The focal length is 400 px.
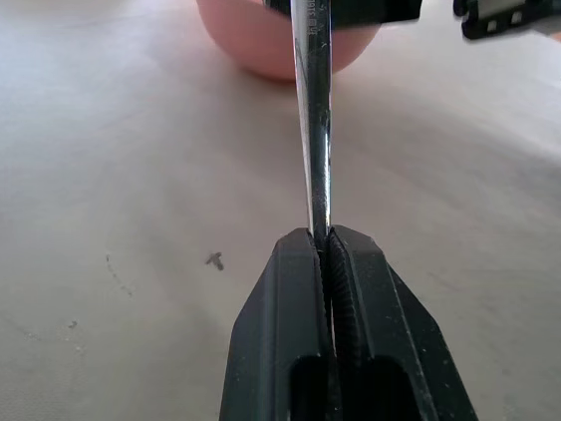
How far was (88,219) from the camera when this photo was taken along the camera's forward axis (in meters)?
0.159

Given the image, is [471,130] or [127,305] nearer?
[127,305]

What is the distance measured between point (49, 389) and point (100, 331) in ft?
0.069

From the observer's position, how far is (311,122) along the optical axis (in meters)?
0.091

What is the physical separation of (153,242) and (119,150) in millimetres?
64

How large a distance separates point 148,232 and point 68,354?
55mm

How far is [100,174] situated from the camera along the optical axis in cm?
17.9

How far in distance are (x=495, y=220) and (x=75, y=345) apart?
8.32 inches

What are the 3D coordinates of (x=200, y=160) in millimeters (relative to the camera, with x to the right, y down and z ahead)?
(-41, -26, 200)

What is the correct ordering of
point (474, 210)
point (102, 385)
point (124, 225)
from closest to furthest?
point (102, 385) < point (124, 225) < point (474, 210)

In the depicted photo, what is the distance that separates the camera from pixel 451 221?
20.9 centimetres

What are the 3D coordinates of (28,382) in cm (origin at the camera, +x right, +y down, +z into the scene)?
(-7.4, 5.1, 11.3)

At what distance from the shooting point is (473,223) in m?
0.212

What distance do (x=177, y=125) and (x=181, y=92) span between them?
0.117 feet

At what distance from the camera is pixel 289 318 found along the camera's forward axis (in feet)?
0.204

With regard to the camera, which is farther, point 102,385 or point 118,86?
point 118,86

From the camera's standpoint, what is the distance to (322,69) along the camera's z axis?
89 mm

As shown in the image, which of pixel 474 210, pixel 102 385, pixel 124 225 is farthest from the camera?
pixel 474 210

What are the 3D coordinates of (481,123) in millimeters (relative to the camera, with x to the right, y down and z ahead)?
(155, -67, 300)

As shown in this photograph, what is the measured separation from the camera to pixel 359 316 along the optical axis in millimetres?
63

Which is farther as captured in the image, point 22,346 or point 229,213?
point 229,213

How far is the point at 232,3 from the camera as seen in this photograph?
214 millimetres

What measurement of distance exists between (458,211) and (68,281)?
19.3 cm
